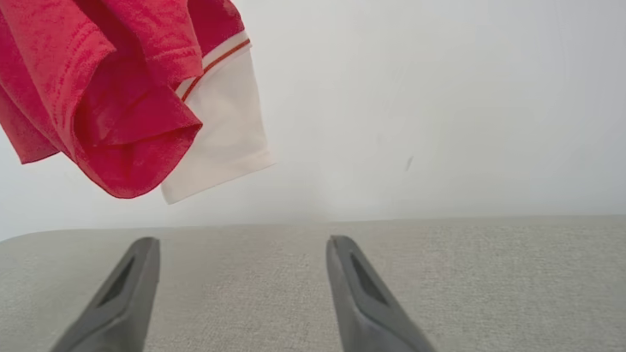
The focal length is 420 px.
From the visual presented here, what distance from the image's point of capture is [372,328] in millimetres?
81

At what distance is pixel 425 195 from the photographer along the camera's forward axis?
0.54 metres

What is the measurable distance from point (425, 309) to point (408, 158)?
27.7 centimetres

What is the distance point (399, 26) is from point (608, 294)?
1.041ft

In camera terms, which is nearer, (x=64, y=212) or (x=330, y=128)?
(x=330, y=128)

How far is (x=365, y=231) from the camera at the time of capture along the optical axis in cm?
39.3

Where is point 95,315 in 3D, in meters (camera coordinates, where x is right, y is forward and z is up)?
(-0.041, 0.073, -0.026)

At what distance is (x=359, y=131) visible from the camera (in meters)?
0.53

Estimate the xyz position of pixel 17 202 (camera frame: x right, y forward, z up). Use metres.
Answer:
(-0.572, 0.741, -0.049)

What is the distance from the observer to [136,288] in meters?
0.08

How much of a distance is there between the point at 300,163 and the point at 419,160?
148mm

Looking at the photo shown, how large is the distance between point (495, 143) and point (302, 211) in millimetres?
250

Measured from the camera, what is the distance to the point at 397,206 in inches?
21.92

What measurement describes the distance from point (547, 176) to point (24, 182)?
819mm

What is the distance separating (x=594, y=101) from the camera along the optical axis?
45.8cm

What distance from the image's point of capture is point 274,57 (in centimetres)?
51.3

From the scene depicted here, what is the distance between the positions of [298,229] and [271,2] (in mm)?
264

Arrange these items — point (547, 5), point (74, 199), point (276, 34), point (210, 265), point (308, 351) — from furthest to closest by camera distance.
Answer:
point (74, 199) → point (276, 34) → point (547, 5) → point (210, 265) → point (308, 351)

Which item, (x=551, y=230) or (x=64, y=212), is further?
(x=64, y=212)

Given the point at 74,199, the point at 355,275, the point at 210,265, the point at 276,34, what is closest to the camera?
the point at 355,275

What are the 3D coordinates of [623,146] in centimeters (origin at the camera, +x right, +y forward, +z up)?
(31.7, 46.9, 3.0)

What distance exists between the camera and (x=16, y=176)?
2.334 ft
